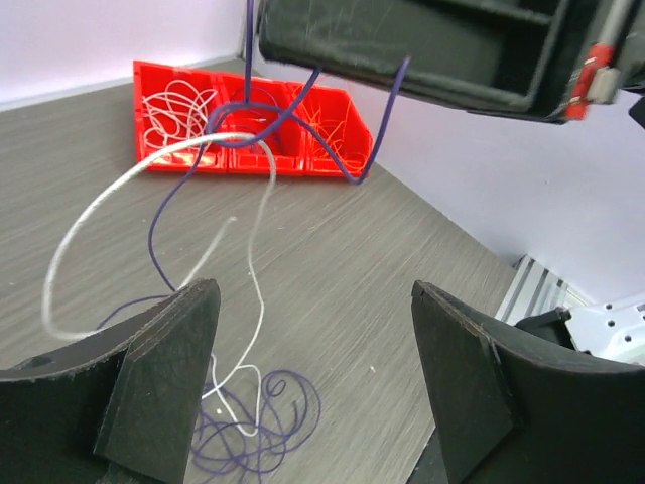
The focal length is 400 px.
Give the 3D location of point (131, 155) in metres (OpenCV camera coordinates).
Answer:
(-0.277, -0.128, 0.567)

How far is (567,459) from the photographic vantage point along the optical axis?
0.202 ft

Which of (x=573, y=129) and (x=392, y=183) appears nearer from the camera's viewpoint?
(x=573, y=129)

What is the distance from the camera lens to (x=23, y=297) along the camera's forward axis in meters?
0.400

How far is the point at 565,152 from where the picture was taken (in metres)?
0.610

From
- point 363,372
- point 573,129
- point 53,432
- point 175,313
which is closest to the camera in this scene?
point 53,432

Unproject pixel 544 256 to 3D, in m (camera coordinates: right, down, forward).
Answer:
(0.401, 0.022, 0.712)

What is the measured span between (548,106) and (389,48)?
0.050 meters

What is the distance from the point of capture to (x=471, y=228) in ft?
2.517

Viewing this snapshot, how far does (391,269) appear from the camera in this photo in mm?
595

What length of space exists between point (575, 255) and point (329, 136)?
1.578 feet

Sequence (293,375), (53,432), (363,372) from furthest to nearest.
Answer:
(363,372), (293,375), (53,432)

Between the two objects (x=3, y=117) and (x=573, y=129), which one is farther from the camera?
(x=573, y=129)

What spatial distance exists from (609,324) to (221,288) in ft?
1.360

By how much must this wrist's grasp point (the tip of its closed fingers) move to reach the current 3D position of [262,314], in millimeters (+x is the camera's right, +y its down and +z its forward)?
(-70, 66, 329)

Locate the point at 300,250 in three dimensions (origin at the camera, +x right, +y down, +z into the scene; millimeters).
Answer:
(-32, 9, 560)

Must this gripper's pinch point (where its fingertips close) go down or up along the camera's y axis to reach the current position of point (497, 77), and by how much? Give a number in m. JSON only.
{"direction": "up", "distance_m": 0.070}

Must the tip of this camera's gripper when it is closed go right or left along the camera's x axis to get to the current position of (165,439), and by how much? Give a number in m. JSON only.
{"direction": "left", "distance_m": 0.036}

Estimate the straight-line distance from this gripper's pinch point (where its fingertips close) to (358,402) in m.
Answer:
0.340

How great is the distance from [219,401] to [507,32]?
394 millimetres

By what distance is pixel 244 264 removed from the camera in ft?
1.688

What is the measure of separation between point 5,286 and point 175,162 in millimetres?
241

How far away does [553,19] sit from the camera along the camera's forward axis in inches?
4.30

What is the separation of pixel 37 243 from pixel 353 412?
15.80 inches

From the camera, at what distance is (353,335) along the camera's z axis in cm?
50.1

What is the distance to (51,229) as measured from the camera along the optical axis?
457mm
